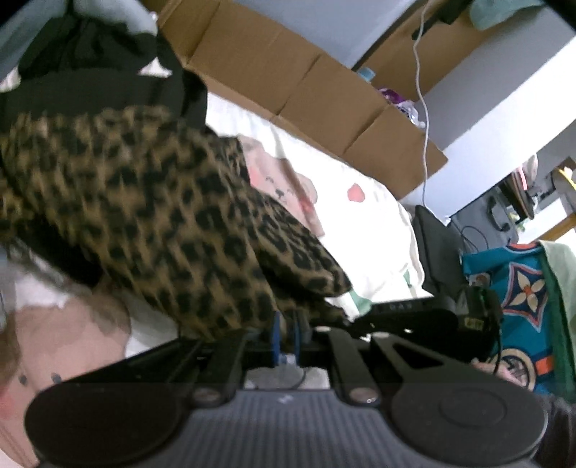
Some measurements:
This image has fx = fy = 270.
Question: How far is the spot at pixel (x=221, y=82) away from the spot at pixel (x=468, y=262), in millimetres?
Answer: about 877 mm

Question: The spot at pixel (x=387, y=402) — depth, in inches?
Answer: about 2.2 in

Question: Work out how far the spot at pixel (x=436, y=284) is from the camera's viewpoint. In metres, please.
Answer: about 0.591 m

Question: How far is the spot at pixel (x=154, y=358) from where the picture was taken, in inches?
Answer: about 3.0 in

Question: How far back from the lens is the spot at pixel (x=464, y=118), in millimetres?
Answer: about 648 mm

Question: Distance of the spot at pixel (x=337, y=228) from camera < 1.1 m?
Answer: yes

